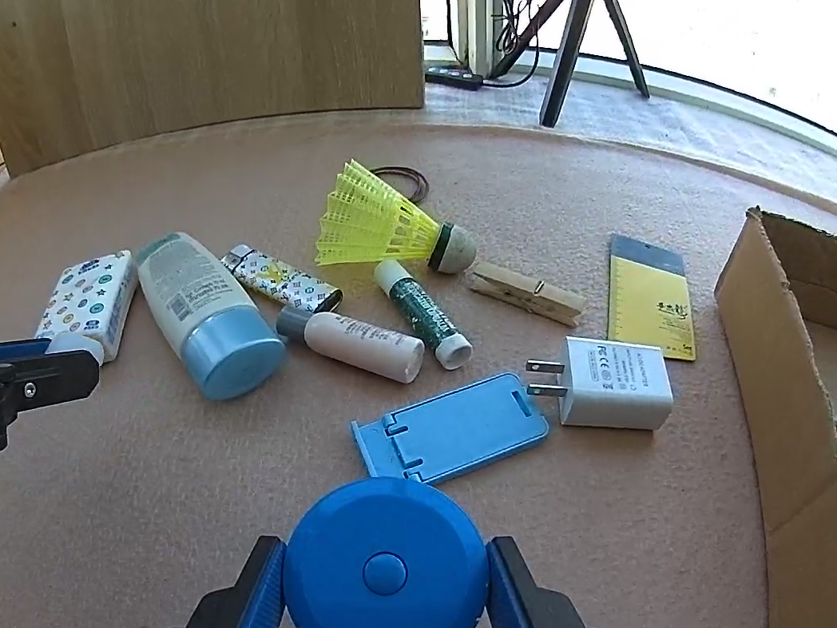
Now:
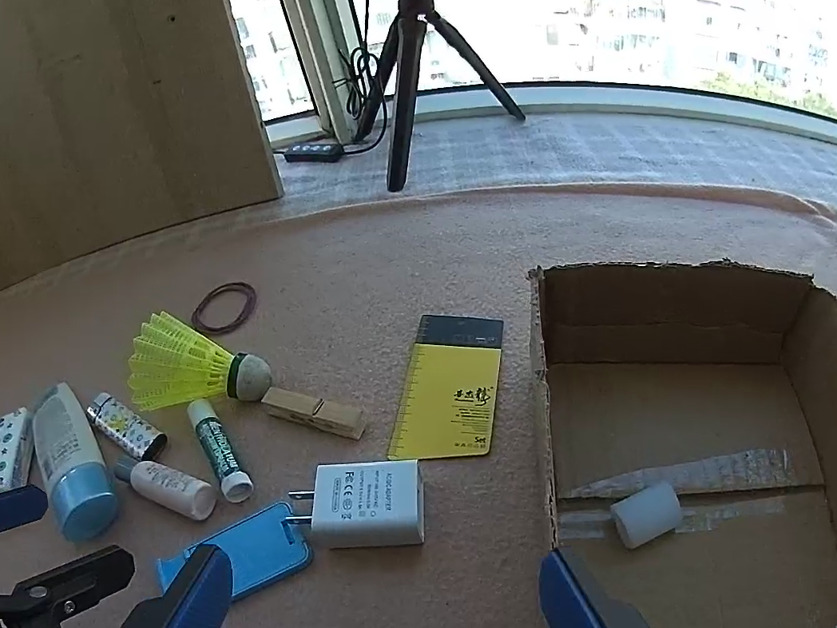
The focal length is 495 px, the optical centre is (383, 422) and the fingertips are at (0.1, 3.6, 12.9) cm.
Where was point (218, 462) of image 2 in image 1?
[433, 322]
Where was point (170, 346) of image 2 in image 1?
[378, 193]
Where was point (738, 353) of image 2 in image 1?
out of view
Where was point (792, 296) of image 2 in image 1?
out of view
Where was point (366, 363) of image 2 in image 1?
[567, 262]
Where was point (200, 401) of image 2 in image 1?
[393, 263]
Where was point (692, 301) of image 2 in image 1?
out of view
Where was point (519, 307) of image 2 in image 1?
[691, 247]
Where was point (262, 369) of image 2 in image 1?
[471, 242]
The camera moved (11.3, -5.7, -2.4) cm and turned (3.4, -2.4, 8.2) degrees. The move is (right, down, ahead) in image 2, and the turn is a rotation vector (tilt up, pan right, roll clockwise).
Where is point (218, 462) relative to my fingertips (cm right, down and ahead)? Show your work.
Same point in image 1: (433, 322)
Lens distortion: small
Corrected for the turn = (433, 322) rotated by (-3.4, 2.4, -8.2) degrees = (441, 344)
Disparity in x = 441 − 218 = 223 px
Pixels from centre = 441 − 383 = 58 px
Depth = (focal length × move right − pixels from centre × move ahead) ÷ disparity = (495 × 11.3 − 58 × (-2.4)) ÷ 223 = (5593.5 − (-139.2)) ÷ 223 = 5732.7 ÷ 223 = 25.7 cm
Right of the camera ≈ -8.9 cm
Down from the camera ≈ 2.2 cm
Offset = (right, down, depth) − fingertips = (-8.9, 2.2, 25.7) − (0.1, 3.6, 12.9) = (-9.0, -1.4, 12.8) cm
Would closing now pinch that exact spot? no
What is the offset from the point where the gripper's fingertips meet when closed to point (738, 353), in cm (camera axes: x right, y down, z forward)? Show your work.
Same point in image 1: out of view, so can't triangulate
Depth ≈ 22.0 cm
Right of the camera ≈ 19.6 cm
Down from the camera ≈ -3.8 cm
Offset = (right, down, depth) − fingertips = (19.6, -3.8, 22.0) − (0.1, 3.6, 12.9) = (19.5, -7.4, 9.1) cm
Would closing now pinch that exact spot? no
